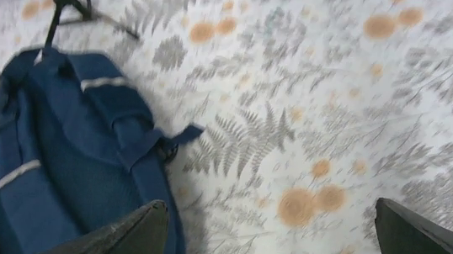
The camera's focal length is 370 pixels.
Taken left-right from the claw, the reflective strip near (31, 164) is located 11 inches left.
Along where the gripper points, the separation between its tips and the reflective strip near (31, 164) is 7 inches.
